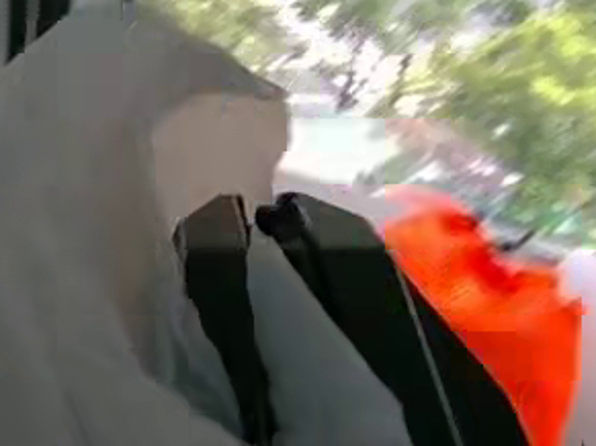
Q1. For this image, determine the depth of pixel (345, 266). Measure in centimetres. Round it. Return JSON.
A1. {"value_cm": 8}

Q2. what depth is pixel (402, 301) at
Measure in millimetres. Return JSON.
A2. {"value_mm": 75}

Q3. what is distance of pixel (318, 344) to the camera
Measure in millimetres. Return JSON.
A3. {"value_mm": 70}

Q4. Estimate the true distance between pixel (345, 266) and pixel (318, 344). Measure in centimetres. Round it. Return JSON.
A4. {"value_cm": 1}

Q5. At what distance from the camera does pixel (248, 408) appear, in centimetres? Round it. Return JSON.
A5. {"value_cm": 7}

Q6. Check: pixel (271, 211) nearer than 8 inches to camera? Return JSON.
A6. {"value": true}

